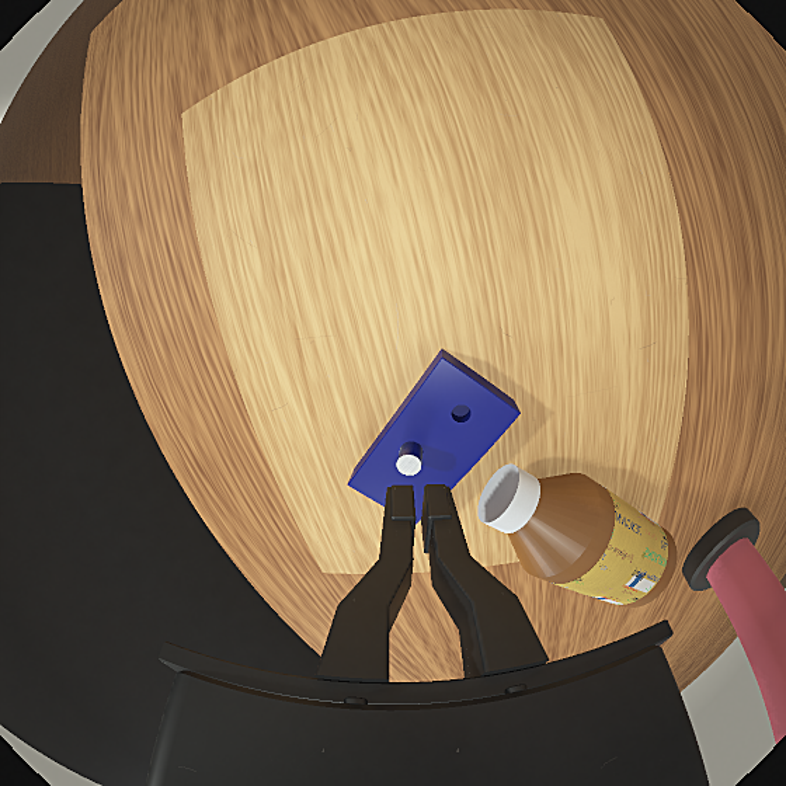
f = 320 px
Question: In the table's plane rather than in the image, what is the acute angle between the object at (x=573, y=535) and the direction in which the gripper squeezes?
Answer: 29°

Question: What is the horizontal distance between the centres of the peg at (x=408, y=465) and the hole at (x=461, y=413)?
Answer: 0.030 m

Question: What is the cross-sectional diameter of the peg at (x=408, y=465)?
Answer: 0.011 m

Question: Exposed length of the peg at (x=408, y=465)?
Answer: 0.012 m

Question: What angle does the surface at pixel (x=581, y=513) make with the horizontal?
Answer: 58°

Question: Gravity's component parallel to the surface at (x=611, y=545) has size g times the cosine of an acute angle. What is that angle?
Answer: 56°

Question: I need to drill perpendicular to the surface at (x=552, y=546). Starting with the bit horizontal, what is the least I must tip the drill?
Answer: 59°

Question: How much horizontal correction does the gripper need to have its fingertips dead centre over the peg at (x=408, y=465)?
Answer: 0.006 m

